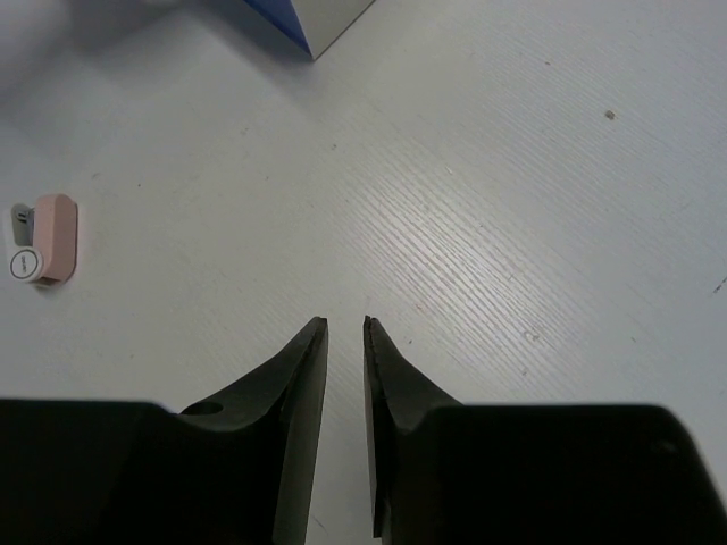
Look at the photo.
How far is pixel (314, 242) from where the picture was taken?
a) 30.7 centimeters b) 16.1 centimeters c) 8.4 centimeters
a

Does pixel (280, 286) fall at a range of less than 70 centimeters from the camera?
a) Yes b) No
a

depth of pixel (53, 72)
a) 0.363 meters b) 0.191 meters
a

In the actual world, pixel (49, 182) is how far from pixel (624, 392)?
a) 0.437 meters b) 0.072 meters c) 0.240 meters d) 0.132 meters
a

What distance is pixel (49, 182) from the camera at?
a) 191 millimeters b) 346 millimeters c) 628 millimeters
b

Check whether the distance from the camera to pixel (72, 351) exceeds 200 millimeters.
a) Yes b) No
a

